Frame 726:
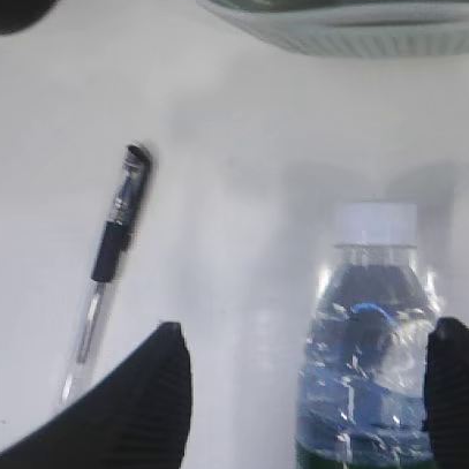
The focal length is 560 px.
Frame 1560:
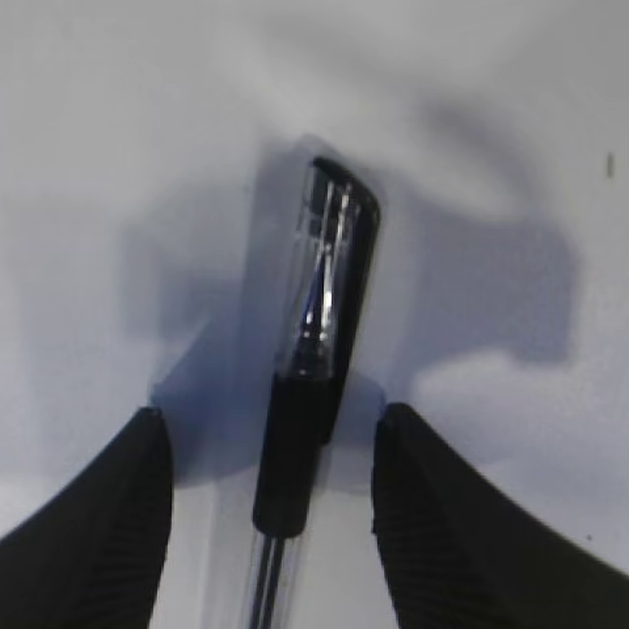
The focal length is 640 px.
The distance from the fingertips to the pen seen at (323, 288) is 3.0 cm.
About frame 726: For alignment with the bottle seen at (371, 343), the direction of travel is right.
